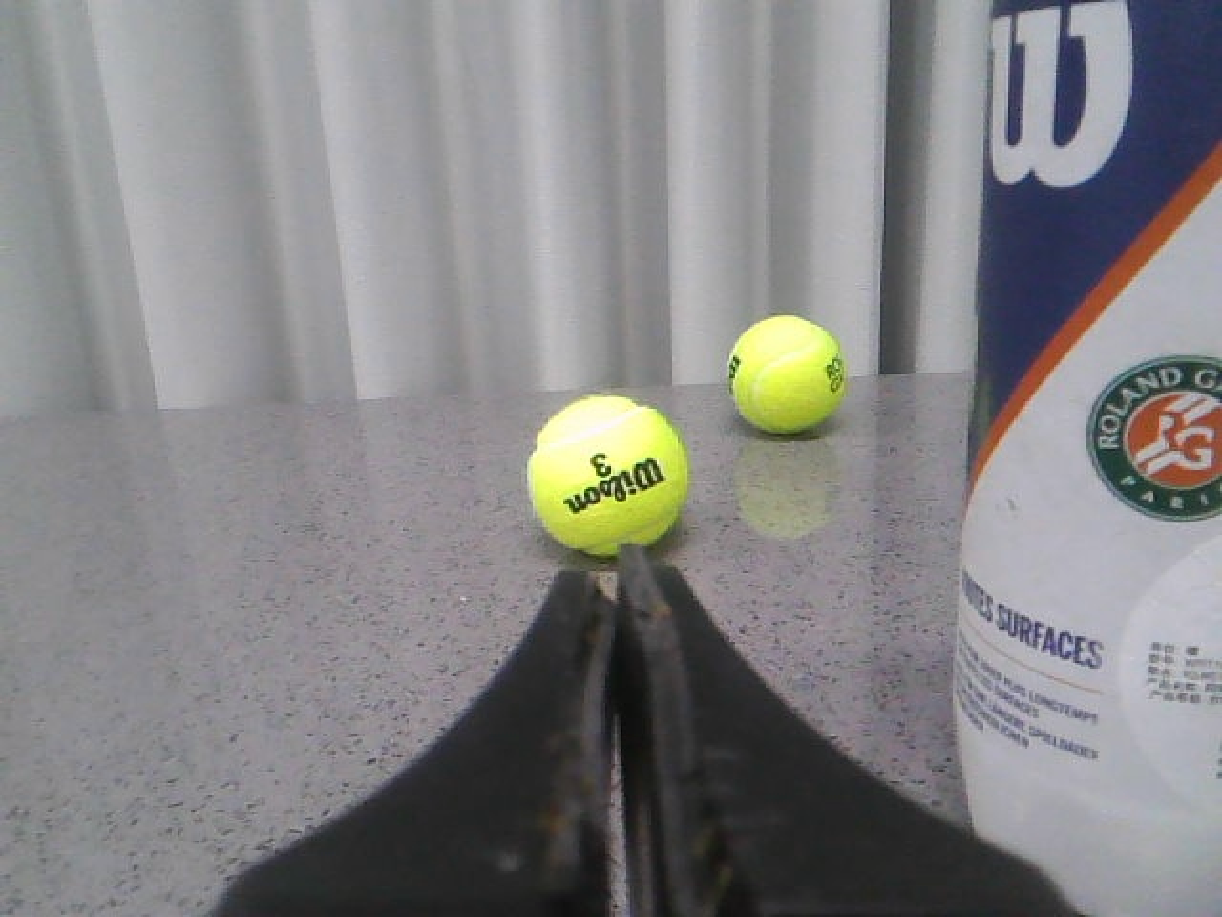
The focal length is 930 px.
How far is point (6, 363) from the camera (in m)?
0.665
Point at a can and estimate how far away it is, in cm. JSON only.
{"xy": [1100, 480], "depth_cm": 17.5}
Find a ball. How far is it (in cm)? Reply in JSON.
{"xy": [606, 476], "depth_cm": 36.7}
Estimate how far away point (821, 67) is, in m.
0.610
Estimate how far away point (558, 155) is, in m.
0.621
